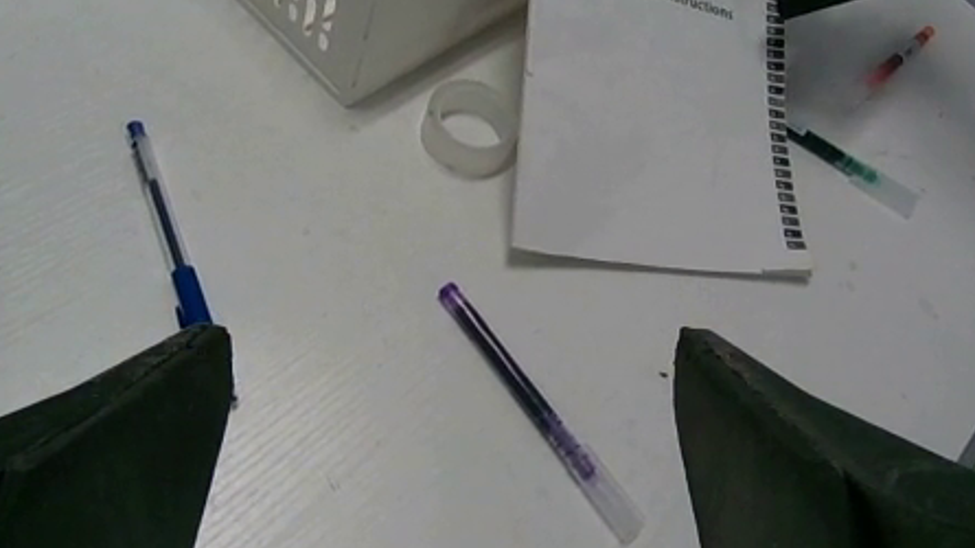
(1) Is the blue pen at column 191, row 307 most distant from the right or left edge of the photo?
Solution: Right
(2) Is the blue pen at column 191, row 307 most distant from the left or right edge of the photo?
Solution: Right
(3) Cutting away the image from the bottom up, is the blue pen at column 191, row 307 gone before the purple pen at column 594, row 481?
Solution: No
